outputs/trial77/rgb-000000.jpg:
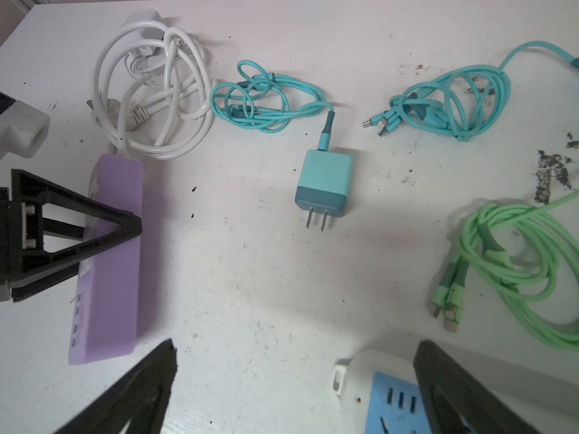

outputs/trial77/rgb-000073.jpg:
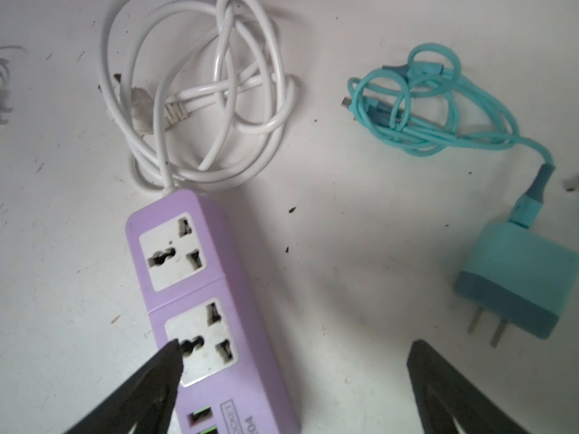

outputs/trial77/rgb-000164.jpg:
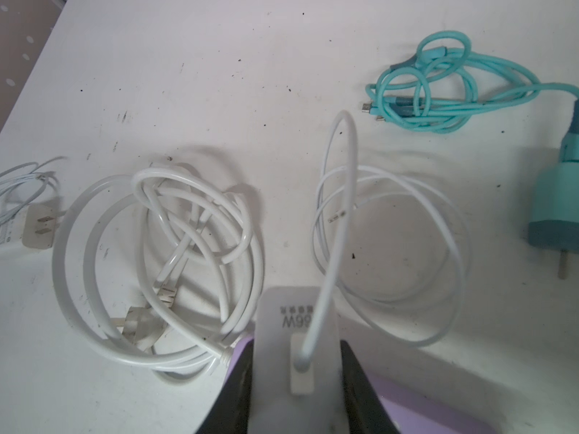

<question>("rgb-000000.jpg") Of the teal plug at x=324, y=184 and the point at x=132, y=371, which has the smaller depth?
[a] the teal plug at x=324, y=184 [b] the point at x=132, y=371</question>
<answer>[b] the point at x=132, y=371</answer>
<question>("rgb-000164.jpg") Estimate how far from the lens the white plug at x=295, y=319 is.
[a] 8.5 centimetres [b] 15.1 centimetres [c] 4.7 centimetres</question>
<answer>[a] 8.5 centimetres</answer>
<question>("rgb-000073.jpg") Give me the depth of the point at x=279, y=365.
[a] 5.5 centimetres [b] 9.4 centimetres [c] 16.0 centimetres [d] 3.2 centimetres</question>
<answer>[c] 16.0 centimetres</answer>
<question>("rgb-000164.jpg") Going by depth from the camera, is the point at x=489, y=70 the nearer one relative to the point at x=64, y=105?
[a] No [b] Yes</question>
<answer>[b] Yes</answer>
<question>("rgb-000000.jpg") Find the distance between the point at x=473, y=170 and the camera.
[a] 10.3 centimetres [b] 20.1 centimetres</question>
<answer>[b] 20.1 centimetres</answer>
